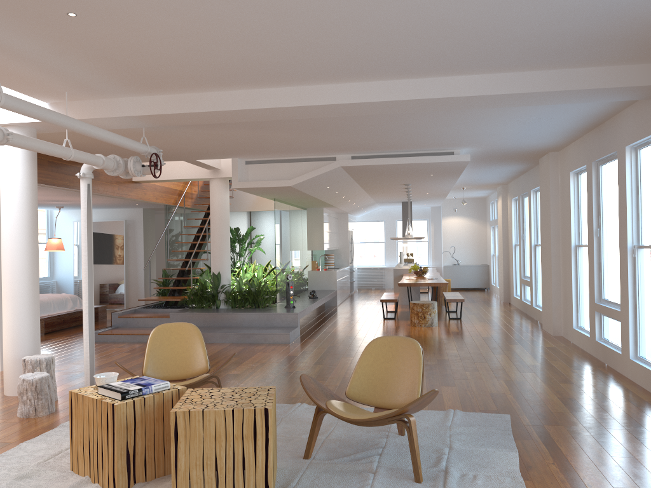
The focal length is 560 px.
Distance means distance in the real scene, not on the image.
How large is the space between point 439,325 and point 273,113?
5.69 metres

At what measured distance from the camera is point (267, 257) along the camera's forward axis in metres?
13.9

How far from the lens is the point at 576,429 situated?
4.19 meters

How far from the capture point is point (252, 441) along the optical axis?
3074 millimetres

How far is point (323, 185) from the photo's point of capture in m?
9.23

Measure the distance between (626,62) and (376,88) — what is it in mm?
1974

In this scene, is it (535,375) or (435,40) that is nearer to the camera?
(435,40)

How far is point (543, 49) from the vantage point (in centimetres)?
411

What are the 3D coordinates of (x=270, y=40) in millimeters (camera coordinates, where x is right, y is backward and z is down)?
(-372, -3815, -1379)

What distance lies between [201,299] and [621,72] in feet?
23.5

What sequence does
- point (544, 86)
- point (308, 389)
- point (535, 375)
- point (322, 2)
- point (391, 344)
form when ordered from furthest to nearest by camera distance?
point (535, 375)
point (544, 86)
point (391, 344)
point (308, 389)
point (322, 2)

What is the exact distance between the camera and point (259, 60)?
4214 mm

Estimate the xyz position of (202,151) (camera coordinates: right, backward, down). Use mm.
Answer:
(-1669, -7650, -1255)

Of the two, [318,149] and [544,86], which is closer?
[544,86]

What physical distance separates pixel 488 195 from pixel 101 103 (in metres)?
12.5

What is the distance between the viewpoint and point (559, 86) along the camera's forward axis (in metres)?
4.59

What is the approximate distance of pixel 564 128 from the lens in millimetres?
6562

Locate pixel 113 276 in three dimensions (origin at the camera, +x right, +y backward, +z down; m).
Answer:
(-4.95, -13.16, 0.76)

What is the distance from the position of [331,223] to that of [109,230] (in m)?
5.32

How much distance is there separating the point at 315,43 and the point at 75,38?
1580mm

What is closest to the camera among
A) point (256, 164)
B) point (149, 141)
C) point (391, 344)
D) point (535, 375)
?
point (391, 344)

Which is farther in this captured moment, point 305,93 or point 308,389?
point 305,93

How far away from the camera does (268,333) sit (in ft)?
26.6
